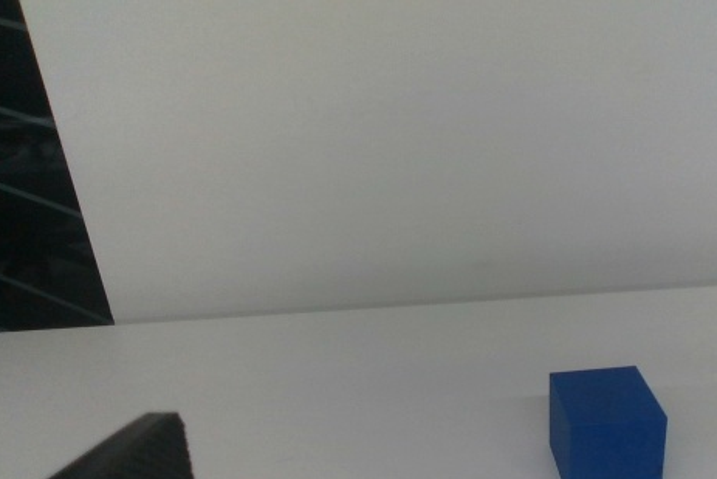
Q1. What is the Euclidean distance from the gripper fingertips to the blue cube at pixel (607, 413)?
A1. about 10.2 inches

